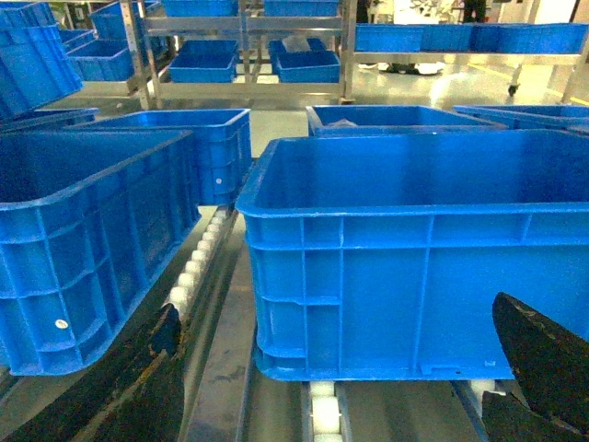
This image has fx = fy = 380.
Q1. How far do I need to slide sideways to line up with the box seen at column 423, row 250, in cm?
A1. right: 8.1

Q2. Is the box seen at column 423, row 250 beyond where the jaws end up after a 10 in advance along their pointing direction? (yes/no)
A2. No

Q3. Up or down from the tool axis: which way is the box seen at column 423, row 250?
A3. down

